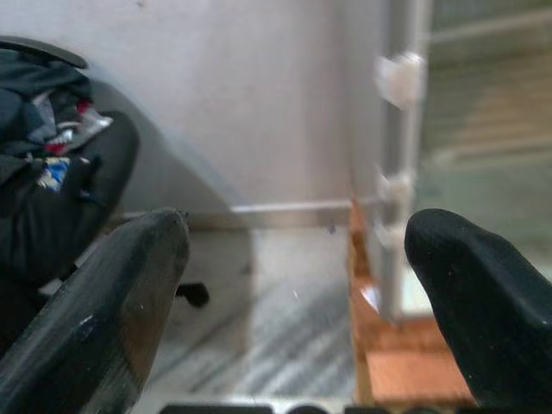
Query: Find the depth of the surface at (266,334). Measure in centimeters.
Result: Approximately 86.6 centimeters
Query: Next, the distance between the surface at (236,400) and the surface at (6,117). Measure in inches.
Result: Approximately 28.2 inches
